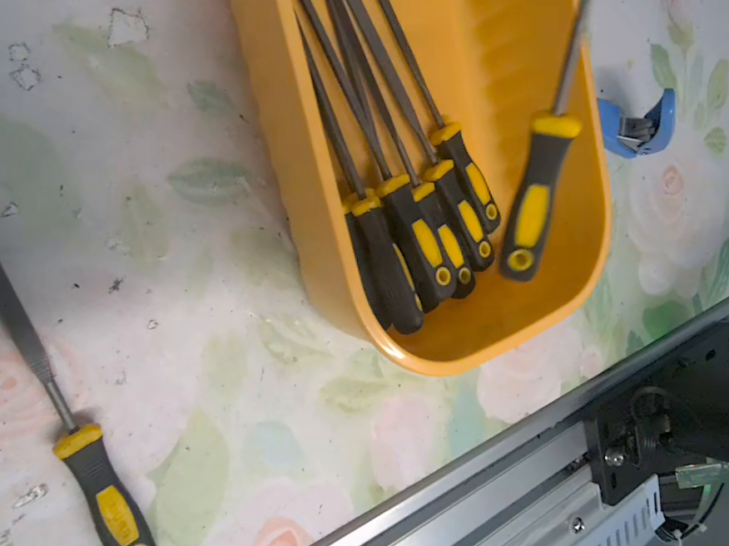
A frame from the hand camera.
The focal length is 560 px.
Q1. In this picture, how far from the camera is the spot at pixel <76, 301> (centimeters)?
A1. approximately 21.5 centimeters

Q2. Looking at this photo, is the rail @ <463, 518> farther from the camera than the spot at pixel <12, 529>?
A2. yes

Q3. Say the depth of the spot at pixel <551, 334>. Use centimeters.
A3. approximately 35.9 centimeters

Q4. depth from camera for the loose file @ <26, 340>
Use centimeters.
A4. approximately 20.6 centimeters

